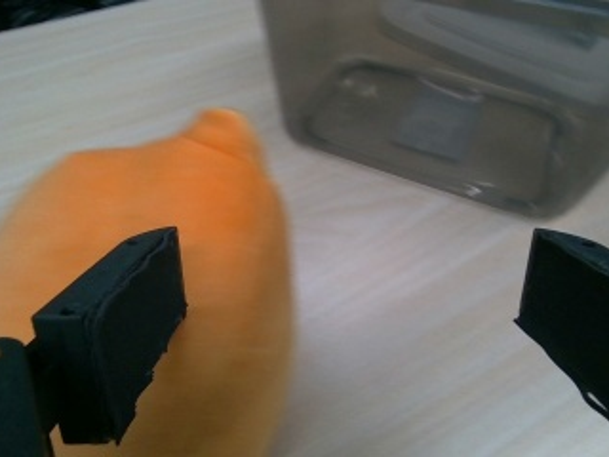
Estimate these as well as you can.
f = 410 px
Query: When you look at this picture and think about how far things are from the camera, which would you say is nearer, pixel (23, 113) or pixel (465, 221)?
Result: pixel (465, 221)
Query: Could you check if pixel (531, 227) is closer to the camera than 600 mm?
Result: yes
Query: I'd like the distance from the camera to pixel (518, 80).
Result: 334 mm
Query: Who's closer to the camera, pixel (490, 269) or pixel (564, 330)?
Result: pixel (564, 330)
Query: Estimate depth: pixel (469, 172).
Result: 275 mm
